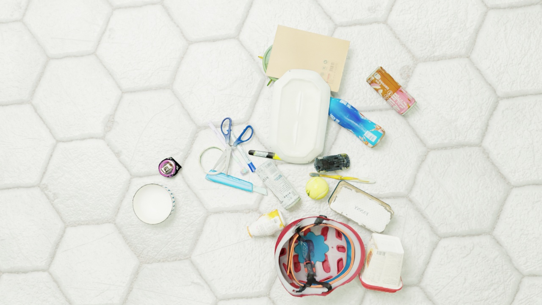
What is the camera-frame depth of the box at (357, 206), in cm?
109.0
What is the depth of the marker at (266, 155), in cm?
113.5
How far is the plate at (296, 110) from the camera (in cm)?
107.7
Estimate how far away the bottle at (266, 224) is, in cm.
110.7
